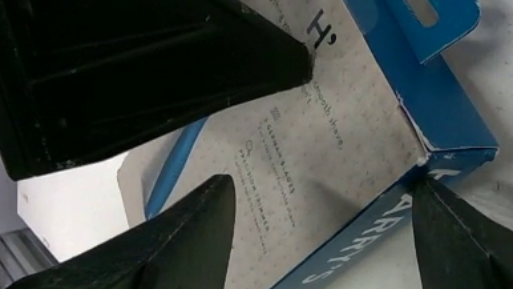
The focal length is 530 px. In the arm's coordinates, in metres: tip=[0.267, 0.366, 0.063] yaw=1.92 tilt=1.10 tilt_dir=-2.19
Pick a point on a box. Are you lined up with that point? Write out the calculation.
Box: pixel (323, 156)
Going straight down, the gripper lands at: (335, 176)
Offset right in the image ≈ -0.006 m
Offset up in the image ≈ 0.005 m
Image right, in the arm's axes = (cos(yaw), sin(yaw)) = (cos(1.92), sin(1.92)) = (-0.342, 0.940)
Image up, in the arm's axes = (-sin(yaw), cos(yaw)) = (-0.940, -0.342)
Move = offset right * image right + offset up * image up = -0.006 * (-0.342, 0.940) + 0.005 * (-0.940, -0.342) = (-0.003, -0.007) m
New position = tip + move = (0.267, 0.366) + (-0.003, -0.007) = (0.264, 0.359) m
Length of the move = sqrt((-0.003)^2 + (-0.007)^2) = 0.008 m
Lined up (within 0.02 m)? 0.008 < 0.02, so yes
